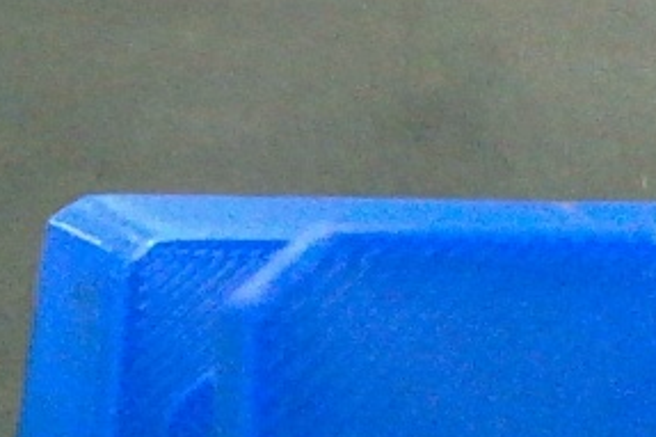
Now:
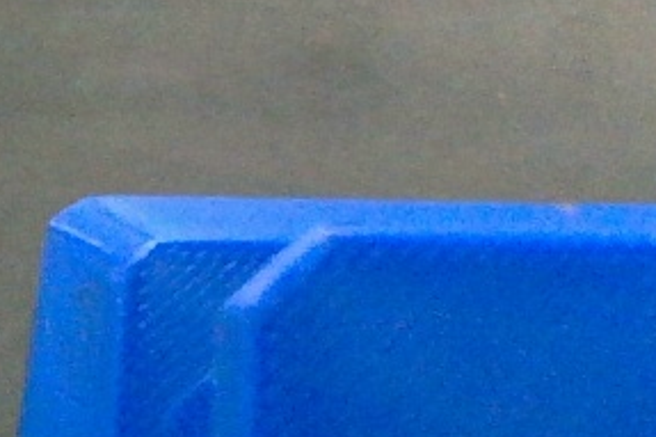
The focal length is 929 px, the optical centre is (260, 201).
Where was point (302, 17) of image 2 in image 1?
[408, 51]
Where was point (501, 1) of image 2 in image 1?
[649, 39]
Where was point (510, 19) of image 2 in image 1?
out of view
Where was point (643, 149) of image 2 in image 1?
out of view
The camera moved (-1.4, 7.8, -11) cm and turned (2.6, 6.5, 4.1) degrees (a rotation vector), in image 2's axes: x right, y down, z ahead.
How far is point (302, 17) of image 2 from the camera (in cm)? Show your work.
In image 1: (408, 51)
Lens distortion: small
Corrected for the turn = (408, 51) rotated by (-2.6, -6.5, -4.1) degrees = (292, 89)
Shift in y = 89 − 17 = 72 px
Pixels from centre = 89 − 201 = -112 px
Depth = (focal length × move down − pixels from centre × move ahead) / shift = (929 × 7.8 − (-112) × (-11)) / 72 = (7246.2 − 1232) / 72 = 6014.2 / 72 = 83.5 cm
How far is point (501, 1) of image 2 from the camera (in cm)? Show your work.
In image 1: (649, 39)
Lens distortion: small
Corrected for the turn = (649, 39) rotated by (-2.6, -6.5, -4.1) degrees = (518, 65)
Shift in y = 65 − 1 = 64 px
Pixels from centre = 65 − 201 = -136 px
Depth = (focal length × move down − pixels from centre × move ahead) / shift = (929 × 7.8 − (-136) × (-11)) / 64 = (7246.2 − 1496) / 64 = 5750.2 / 64 = 89.8 cm
